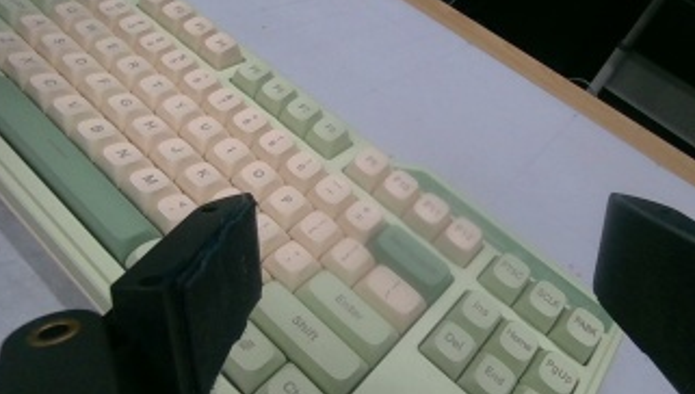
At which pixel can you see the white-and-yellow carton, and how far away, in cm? I don't see the white-and-yellow carton anywhere in the frame.
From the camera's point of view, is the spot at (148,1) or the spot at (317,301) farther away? the spot at (148,1)
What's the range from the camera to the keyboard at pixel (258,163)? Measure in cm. 22.2 centimetres
